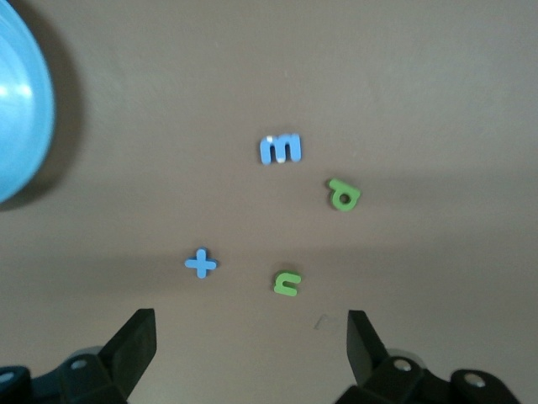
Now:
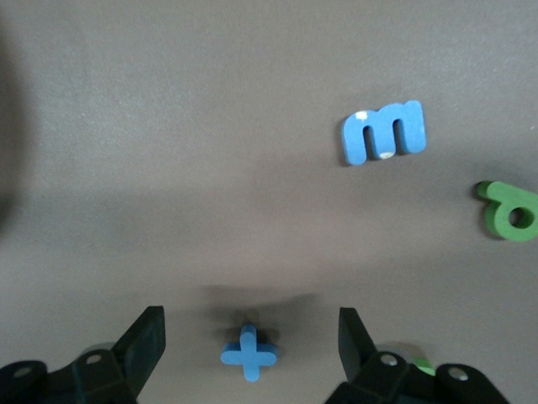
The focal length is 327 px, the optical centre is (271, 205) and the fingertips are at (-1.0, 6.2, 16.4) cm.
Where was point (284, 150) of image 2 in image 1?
[229, 153]
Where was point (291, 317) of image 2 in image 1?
[226, 244]
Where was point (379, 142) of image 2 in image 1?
[277, 154]
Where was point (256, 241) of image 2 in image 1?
[211, 201]
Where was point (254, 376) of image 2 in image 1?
[203, 275]
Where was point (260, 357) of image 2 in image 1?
[207, 264]
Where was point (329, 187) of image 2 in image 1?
[251, 175]
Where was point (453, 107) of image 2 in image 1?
[316, 139]
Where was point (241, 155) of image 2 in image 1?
[206, 153]
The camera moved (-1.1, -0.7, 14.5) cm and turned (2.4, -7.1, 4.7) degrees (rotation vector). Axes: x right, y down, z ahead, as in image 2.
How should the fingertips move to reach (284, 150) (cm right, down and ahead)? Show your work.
Same point in image 1: (229, 153)
Lens distortion: small
With the camera's turn undone = (229, 153) rotated by (-2.4, 7.1, -4.7) degrees = (266, 169)
Disparity in y = 169 - 150 = 19 px
Pixels from centre = 169 - 205 = -36 px
Depth = (focal length * move down - pixels from centre * move ahead) / disparity = (327 * (-0.7) - (-36) * 14.5) / 19 = (-228.9 - (-522)) / 19 = 293.1 / 19 = 15.4 cm
Right of the camera = (x - centre x) * depth / focal length = (284 - 271) * 15.4 / 327 = 0.6 cm
Down from the camera = (y - centre y) * depth / focal length = (150 - 205) * 15.4 / 327 = -2.6 cm
Offset = (right, down, depth) - fingertips = (0.6, -2.6, 15.4) - (-1.0, 6.2, 16.4) = (1.6, -8.8, -1.0) cm
Between the fingers? no
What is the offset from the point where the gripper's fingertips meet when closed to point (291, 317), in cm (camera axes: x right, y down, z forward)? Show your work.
Same point in image 1: (226, 244)
Lens distortion: small
With the camera's turn undone = (226, 244) rotated by (-2.4, 7.1, -4.7) degrees = (271, 259)
Disparity in y = 259 - 317 = -58 px
Pixels from centre = 259 - 205 = 54 px
Depth = (focal length * move down - pixels from centre * move ahead) / disparity = (327 * (-0.7) - 54 * 14.5) / (-58) = (-228.9 - 783) / (-58) = -1011.9 / (-58) = 17.4 cm
Right of the camera = (x - centre x) * depth / focal length = (291 - 271) * 17.4 / 327 = 1.1 cm
Down from the camera = (y - centre y) * depth / focal length = (317 - 205) * 17.4 / 327 = 6.0 cm
Offset = (right, down, depth) - fingertips = (1.1, 6.0, 17.4) - (-1.0, 6.2, 16.4) = (2.1, -0.2, 1.0) cm
Between the fingers? maybe
